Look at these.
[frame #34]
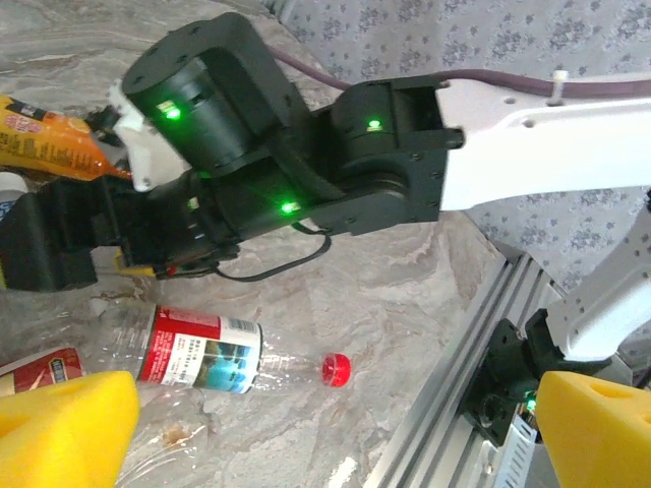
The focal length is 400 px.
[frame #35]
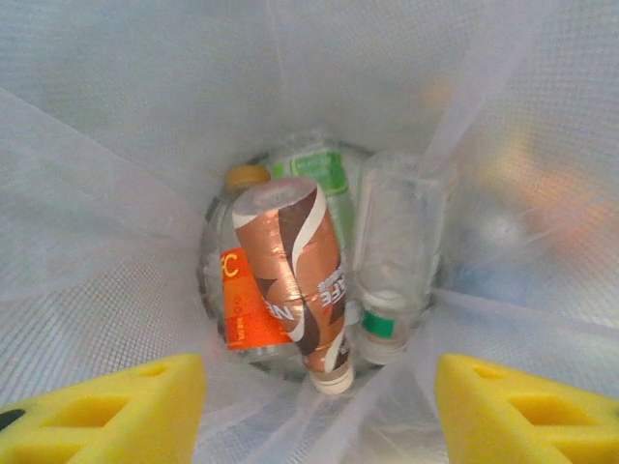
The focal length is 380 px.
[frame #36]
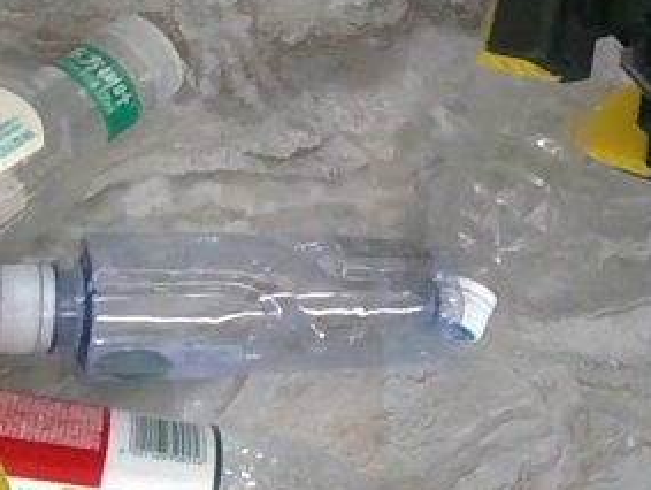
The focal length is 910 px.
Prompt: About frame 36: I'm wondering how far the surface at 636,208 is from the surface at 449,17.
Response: 15.9 centimeters.

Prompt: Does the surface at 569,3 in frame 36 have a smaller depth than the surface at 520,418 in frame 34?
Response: Yes.

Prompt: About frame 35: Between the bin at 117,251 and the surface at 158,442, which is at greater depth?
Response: The bin at 117,251.

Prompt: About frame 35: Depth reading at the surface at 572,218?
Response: 16.7 centimeters.

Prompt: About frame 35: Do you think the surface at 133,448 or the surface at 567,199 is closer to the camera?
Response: The surface at 133,448.

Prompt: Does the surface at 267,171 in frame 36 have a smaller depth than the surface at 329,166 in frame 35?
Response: No.

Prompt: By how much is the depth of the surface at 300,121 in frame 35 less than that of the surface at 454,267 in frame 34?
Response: 35.7 centimeters.

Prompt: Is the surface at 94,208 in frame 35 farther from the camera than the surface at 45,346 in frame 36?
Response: No.

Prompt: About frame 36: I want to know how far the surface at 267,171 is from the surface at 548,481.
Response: 19.9 centimeters.

